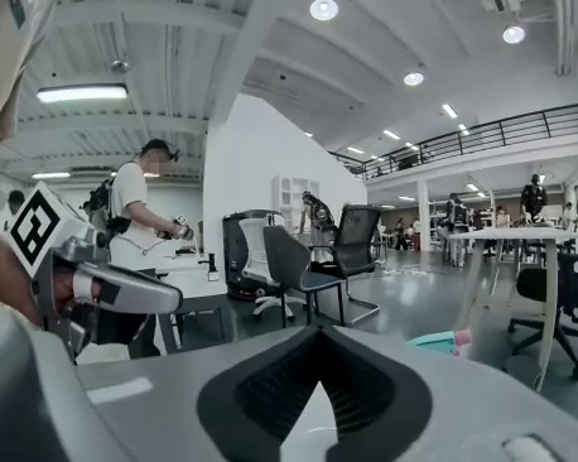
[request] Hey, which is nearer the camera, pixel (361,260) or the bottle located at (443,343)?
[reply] bottle located at (443,343)
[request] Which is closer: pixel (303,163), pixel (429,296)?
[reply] pixel (429,296)
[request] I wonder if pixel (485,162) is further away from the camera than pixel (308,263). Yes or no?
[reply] Yes.
